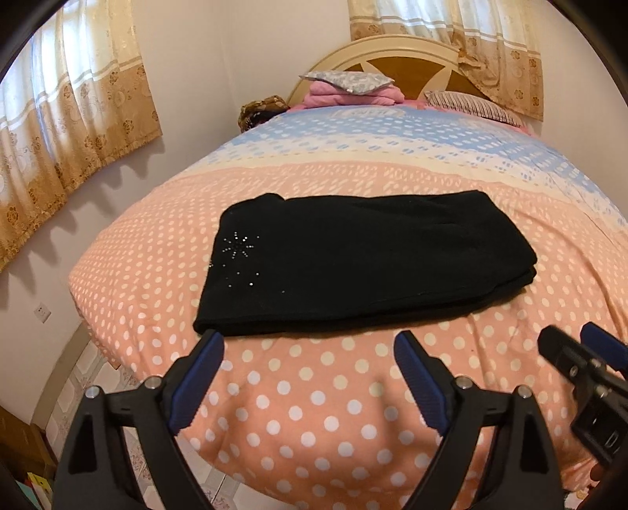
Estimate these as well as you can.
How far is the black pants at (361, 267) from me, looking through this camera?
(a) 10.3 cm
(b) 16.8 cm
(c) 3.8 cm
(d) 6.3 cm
b
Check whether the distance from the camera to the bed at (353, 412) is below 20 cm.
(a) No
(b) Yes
b
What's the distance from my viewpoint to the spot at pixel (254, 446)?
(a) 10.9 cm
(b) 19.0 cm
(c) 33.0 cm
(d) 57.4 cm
a
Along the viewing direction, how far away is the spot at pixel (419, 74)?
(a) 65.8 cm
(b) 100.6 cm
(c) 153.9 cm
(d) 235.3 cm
b
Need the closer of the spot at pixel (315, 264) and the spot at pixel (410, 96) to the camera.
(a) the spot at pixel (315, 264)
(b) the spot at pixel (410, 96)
a
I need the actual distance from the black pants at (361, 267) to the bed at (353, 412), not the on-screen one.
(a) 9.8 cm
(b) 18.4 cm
a
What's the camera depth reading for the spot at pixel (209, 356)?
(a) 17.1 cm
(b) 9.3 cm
b
